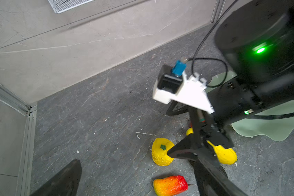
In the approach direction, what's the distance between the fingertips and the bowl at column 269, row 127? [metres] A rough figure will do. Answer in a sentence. Depth-wise, along the approach, the bowl at column 269, row 127 lies in front of the fingers by 0.20 metres.
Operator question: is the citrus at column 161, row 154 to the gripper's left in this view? nope
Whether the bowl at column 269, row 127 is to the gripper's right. yep
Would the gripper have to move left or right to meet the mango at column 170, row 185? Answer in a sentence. The side of the gripper that the mango at column 170, row 185 is on is the right.
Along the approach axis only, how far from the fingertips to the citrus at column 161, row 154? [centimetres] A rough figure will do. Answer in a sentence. To be level with the citrus at column 161, row 154, the gripper must still advance 14 centimetres.
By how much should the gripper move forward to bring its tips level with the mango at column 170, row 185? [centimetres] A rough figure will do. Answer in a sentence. In the pointing direction, the distance still to close between the jaws and the mango at column 170, row 185 is 10 centimetres.
